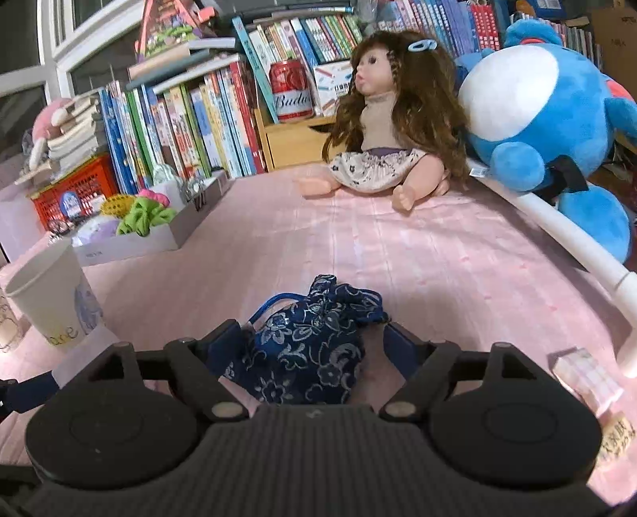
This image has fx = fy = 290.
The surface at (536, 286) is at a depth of 6.8 in.
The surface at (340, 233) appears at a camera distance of 11.4 in.
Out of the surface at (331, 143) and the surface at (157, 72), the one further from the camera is the surface at (157, 72).
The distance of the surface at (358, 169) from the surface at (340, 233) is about 4.7 in.
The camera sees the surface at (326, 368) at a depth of 4.5 in.
